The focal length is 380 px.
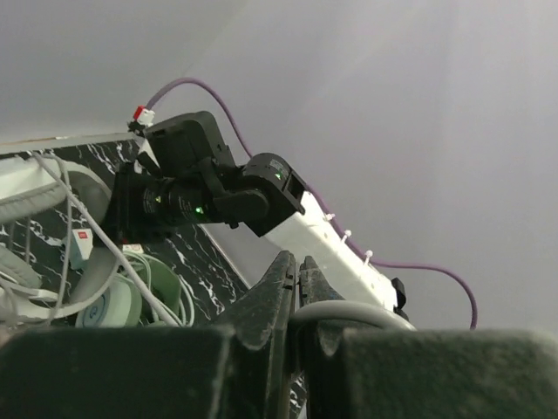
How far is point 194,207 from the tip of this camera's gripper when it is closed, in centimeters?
28.5

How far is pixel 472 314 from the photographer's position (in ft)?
2.492

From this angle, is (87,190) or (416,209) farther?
(416,209)

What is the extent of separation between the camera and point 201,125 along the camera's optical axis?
0.387 m

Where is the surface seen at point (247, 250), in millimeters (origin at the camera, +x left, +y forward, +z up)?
(74, 912, -99)

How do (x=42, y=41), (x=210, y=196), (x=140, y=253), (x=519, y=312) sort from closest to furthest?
(x=210, y=196)
(x=42, y=41)
(x=140, y=253)
(x=519, y=312)

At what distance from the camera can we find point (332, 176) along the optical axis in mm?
804

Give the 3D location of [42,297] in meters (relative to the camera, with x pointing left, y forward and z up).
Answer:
(0.252, 0.415, -0.094)

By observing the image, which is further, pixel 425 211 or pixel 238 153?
pixel 238 153

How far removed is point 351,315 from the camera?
0.082 meters

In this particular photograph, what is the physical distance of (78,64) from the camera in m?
0.632

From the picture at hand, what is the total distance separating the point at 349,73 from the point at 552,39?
0.347m

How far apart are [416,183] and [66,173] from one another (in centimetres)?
59.6

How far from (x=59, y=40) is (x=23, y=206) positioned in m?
0.315

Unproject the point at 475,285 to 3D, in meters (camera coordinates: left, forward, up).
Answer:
(-0.401, 0.739, -0.154)

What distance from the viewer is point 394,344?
32 mm

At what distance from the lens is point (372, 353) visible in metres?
0.031

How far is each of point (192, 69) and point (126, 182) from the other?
1.640 ft

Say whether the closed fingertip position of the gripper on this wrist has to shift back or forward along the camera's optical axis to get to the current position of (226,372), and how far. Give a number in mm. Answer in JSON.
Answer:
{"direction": "back", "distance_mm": 115}

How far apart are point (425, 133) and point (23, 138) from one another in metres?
0.736

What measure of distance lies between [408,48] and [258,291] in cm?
71.3

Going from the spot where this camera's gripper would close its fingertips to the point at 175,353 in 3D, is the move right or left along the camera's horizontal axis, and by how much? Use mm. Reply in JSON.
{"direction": "left", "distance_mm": 16}

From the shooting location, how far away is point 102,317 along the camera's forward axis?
0.514 m

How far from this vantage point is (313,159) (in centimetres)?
80.9

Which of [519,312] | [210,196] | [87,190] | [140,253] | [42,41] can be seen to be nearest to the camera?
[210,196]

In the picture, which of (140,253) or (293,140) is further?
(293,140)

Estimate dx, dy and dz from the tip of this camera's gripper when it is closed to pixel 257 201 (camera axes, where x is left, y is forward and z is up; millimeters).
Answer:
(27, 232, 27)
